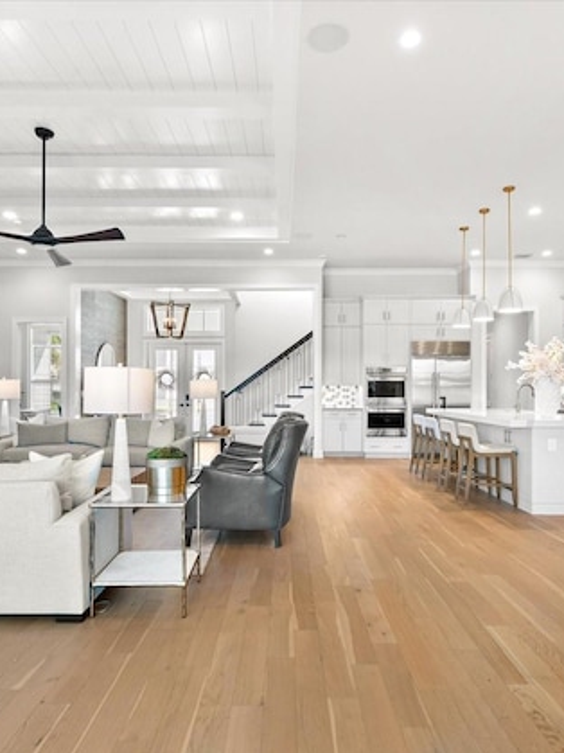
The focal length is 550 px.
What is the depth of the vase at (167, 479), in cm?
311.3
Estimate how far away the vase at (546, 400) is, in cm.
572.7
